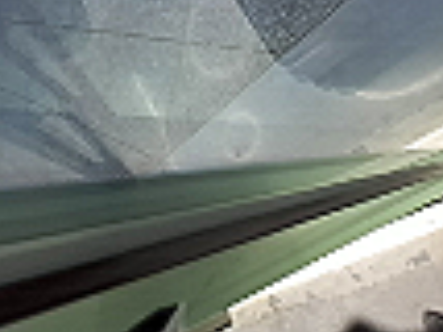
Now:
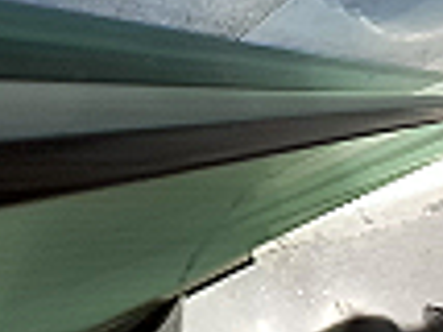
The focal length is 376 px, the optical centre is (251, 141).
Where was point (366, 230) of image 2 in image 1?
[356, 287]
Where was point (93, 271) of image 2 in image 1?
out of view
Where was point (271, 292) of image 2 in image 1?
out of view
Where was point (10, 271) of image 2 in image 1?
out of view
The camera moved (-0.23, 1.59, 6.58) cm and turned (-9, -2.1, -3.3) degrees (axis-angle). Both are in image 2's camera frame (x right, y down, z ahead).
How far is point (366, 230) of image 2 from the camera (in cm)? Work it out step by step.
Match in image 1: (356, 287)
Lens distortion: small
Corrected for the turn = (356, 287) rotated by (9, 2.1, 3.3) degrees = (359, 229)
Disparity in x = 359 - 366 = -7 px, too small to triangulate
Estimated depth: about 108.1 cm
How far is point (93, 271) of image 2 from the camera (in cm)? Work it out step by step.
Match in image 1: out of view, so can't triangulate
Estimated depth: about 15.9 cm
